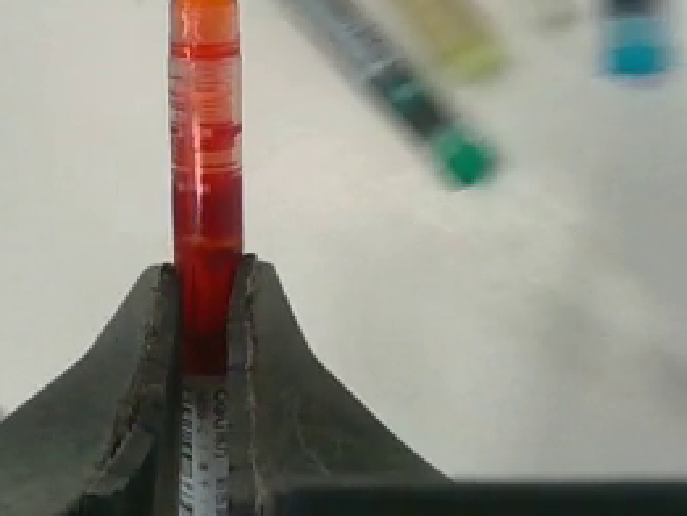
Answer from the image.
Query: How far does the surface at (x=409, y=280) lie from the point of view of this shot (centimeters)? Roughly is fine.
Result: 23cm
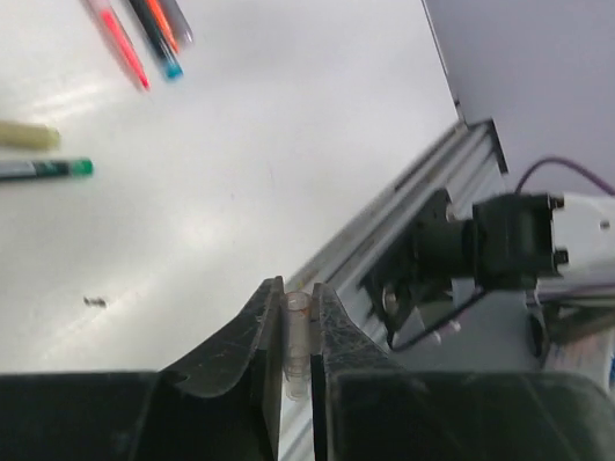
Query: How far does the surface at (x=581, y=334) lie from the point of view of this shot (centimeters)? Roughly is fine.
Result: 72cm
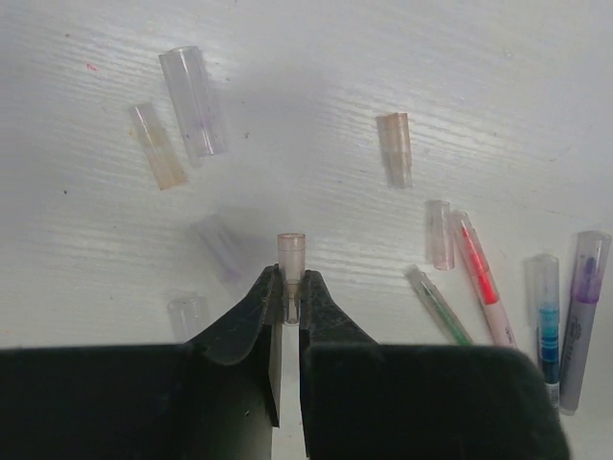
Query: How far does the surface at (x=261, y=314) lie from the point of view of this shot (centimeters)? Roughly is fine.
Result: 10cm
